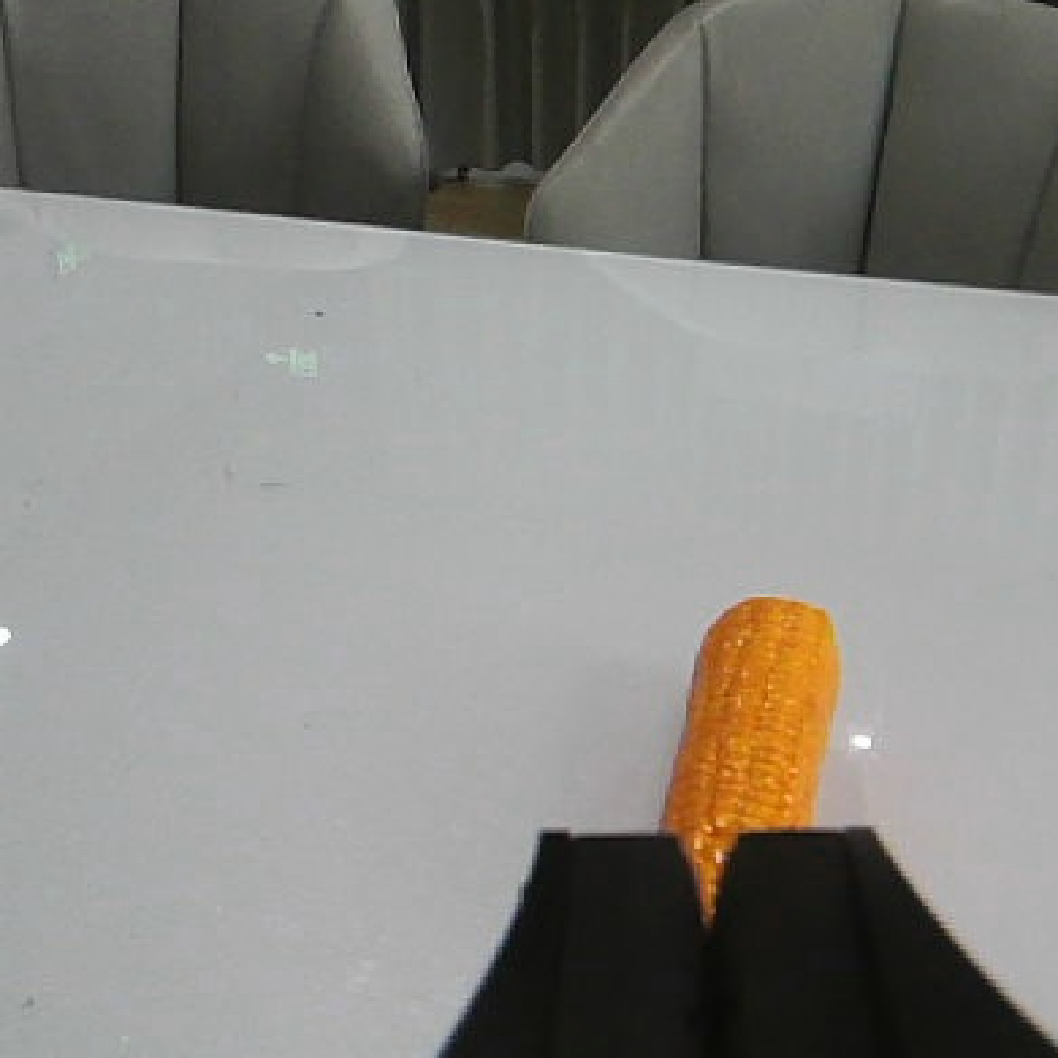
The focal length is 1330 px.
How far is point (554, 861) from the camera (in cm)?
10.8
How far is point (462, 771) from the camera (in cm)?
40.8
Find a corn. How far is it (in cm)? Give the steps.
Location: (763, 690)
Opposite edges: (683, 745), (818, 772)
Size in pixels = sqrt((818 - 683)**2 + (772 - 745)**2) = 138 px
Physical size ~ 3.8 cm
Depth = focal length * physical size / size in pixels = 1330 * 3.8 / 138 = 36.6 cm
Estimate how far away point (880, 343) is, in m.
0.783
